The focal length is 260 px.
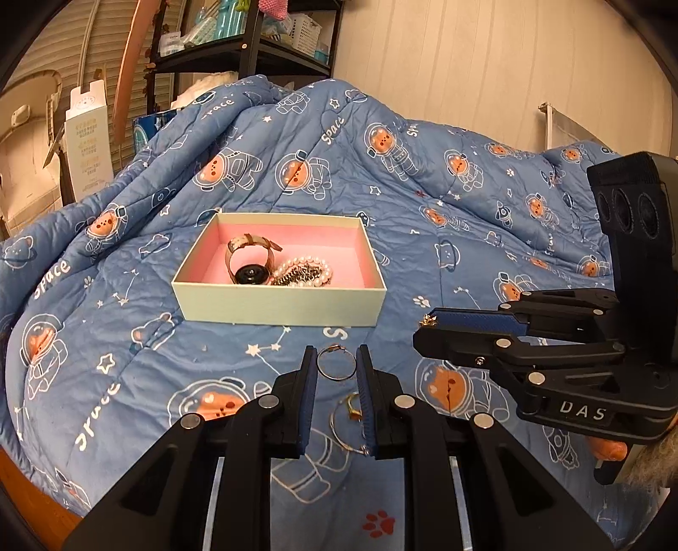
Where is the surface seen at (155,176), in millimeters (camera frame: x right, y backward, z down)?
(-284, -305, -170)

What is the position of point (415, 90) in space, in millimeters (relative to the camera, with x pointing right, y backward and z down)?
(399, -1021, -1008)

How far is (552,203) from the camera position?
497 mm

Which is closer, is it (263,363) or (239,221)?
(263,363)

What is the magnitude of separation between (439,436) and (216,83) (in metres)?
0.923

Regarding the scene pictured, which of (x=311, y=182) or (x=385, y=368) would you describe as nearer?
(x=385, y=368)

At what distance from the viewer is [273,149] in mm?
388

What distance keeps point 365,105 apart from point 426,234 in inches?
11.55

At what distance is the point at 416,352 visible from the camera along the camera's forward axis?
0.240 m

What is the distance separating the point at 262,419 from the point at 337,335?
17.7 cm

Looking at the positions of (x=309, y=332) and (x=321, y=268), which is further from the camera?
(x=321, y=268)

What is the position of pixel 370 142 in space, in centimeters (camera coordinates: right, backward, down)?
(6.4, -46.1, -28.5)

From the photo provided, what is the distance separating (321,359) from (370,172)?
0.409 metres

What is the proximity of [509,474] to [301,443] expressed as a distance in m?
0.063

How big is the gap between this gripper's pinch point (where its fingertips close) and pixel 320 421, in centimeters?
8.0

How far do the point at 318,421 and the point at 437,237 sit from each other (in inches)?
13.82

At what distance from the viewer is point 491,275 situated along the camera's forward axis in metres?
0.362

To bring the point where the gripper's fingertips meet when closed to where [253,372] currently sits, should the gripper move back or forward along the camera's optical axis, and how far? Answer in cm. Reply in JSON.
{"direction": "forward", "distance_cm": 6.7}

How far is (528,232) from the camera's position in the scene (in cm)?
49.5

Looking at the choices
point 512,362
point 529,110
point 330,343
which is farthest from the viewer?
point 529,110

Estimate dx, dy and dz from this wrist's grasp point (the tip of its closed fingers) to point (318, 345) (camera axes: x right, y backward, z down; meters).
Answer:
(-0.018, -0.101, 0.020)

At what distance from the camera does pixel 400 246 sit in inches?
15.52

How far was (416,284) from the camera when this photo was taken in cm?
32.5

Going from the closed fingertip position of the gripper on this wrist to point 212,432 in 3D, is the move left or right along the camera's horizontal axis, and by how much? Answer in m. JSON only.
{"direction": "left", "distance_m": 0.039}

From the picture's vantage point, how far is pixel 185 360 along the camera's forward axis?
191 mm

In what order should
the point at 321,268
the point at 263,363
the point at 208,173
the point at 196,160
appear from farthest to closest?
the point at 196,160 → the point at 208,173 → the point at 321,268 → the point at 263,363

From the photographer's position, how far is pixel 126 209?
27.5 centimetres
